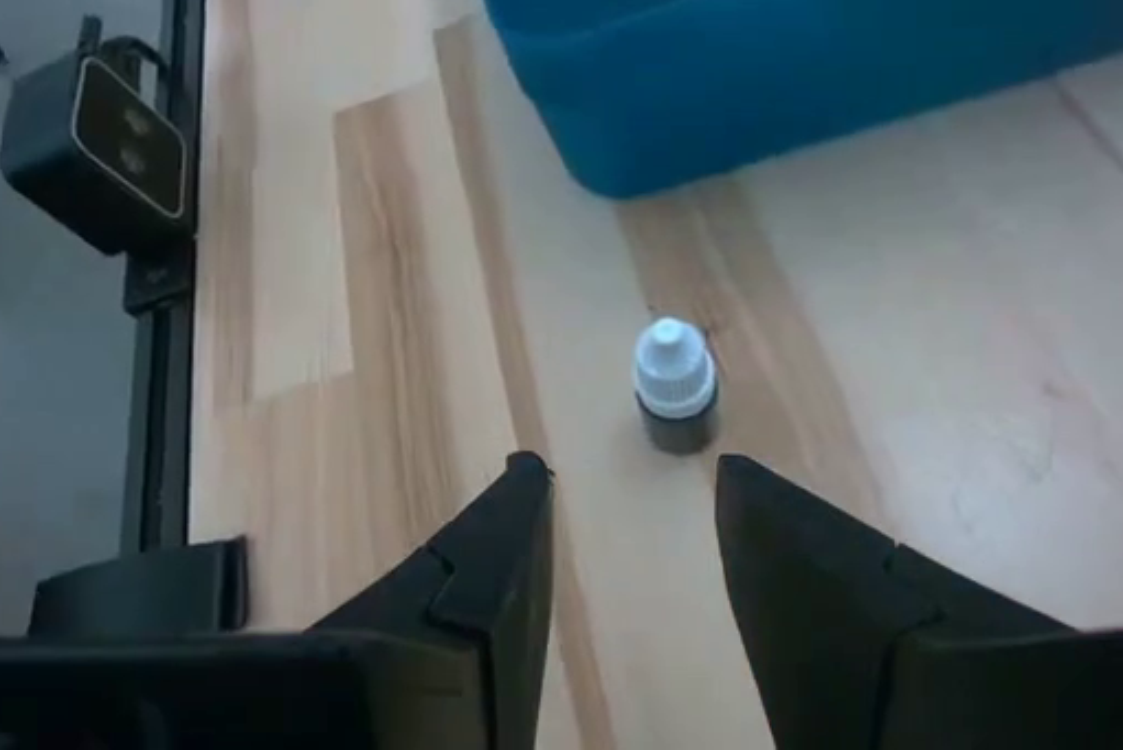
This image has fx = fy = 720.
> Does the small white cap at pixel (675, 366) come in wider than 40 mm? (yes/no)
no
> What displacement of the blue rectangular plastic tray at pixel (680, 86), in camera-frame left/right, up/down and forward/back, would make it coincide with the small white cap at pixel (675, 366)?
6 mm to the left; 69 mm down; 34 mm back
